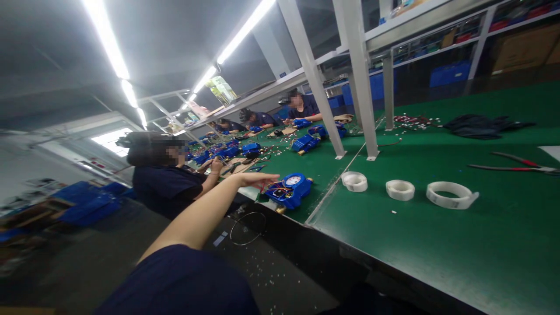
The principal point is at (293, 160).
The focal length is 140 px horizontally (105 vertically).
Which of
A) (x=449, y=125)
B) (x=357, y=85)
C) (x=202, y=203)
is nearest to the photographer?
(x=202, y=203)

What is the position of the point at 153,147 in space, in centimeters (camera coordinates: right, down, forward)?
(-77.2, -9.4, 75.2)

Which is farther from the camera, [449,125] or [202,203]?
[449,125]

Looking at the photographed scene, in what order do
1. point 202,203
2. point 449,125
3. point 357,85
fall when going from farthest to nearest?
point 449,125
point 357,85
point 202,203

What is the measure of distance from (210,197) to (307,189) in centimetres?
28.7

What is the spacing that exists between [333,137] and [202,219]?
0.552 metres

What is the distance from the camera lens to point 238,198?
1.106m

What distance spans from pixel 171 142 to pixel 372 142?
1.099 metres

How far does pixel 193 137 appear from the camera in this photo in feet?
8.561

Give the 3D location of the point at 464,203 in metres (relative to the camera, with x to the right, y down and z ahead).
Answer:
(0.377, 0.126, 0.296)

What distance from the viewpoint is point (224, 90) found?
0.816 meters

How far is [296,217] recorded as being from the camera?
1.407 ft

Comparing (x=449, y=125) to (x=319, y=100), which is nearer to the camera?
(x=319, y=100)

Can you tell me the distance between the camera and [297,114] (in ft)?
5.266

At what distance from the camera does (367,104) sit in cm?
42.7

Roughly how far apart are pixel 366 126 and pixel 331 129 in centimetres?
12.7

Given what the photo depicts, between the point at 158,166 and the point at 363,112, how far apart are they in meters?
1.076

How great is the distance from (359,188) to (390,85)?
62.1cm

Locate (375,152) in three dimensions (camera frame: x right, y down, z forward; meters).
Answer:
(0.341, -0.045, 0.560)

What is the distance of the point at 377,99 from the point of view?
83.6cm

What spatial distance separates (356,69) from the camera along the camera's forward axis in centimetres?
36.8

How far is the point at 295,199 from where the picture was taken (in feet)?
1.350
